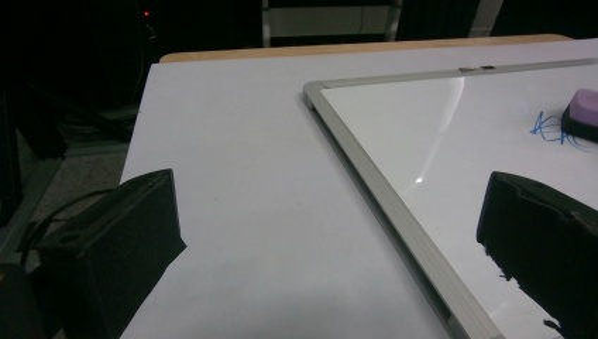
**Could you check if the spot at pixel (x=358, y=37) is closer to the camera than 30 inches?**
No

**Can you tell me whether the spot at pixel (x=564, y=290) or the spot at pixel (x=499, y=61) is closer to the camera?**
The spot at pixel (x=564, y=290)

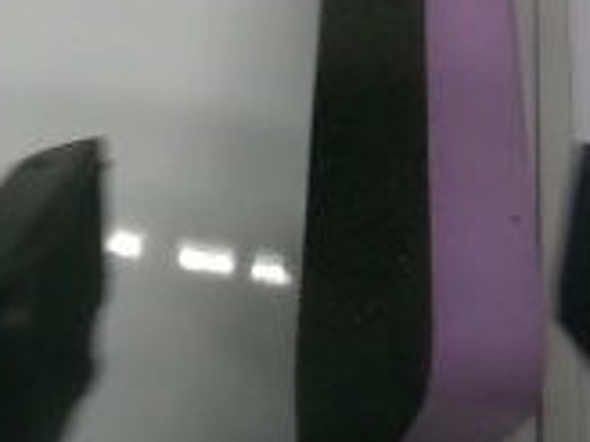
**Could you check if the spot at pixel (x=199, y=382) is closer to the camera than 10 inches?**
Yes

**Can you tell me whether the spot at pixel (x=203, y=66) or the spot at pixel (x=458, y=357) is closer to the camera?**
The spot at pixel (x=458, y=357)

